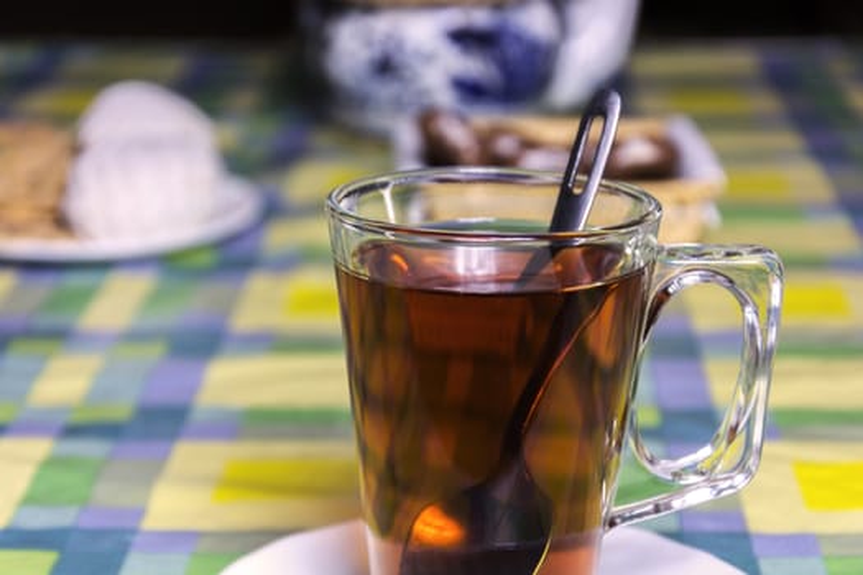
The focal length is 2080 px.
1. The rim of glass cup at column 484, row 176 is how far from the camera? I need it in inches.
20.6 in.
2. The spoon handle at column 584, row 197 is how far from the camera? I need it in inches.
18.9 in.
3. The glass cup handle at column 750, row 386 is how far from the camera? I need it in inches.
19.9 in.
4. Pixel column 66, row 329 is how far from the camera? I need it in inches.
28.6 in.
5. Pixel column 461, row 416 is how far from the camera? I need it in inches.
18.6 in.
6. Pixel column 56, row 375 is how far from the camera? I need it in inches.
26.7 in.
